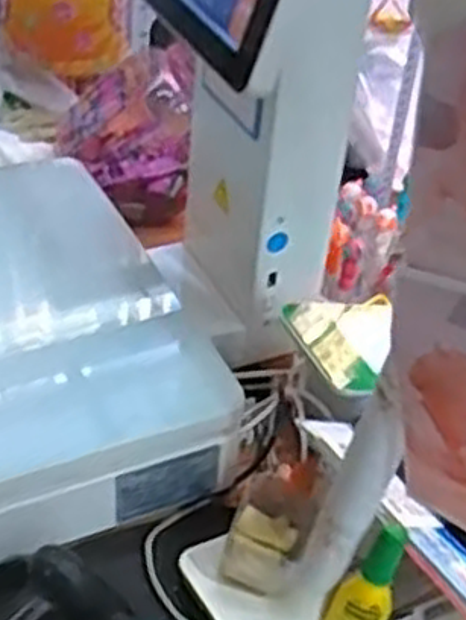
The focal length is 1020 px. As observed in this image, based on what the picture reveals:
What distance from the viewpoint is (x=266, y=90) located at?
72.3cm

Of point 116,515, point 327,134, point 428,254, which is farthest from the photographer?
point 327,134

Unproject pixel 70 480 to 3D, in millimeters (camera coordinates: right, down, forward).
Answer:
(-108, 113, 674)

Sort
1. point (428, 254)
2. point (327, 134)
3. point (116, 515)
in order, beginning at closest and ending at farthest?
point (428, 254) → point (116, 515) → point (327, 134)

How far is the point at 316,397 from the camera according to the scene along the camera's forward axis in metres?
0.792

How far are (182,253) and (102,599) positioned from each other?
1.187 feet

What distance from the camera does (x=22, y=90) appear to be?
115.2 cm

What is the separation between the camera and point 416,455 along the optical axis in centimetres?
57.1

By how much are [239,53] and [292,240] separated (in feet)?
0.906

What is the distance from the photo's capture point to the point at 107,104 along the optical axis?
101.9cm

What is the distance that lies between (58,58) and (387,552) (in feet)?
2.442

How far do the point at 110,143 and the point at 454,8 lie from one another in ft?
2.092

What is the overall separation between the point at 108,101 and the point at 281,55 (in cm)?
34.7

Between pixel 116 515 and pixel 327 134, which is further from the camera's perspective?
pixel 327 134

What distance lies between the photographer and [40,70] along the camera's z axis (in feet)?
3.786

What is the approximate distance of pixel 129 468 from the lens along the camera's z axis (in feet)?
2.270

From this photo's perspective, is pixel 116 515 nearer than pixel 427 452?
No

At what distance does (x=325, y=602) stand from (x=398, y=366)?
7.22 inches

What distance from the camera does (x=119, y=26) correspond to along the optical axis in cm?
115.0

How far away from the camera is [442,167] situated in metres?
0.497

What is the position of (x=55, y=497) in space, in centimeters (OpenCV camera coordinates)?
(-11.7, 12.4, 67.2)

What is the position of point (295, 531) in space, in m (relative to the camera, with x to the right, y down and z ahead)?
(0.042, 0.149, 0.684)
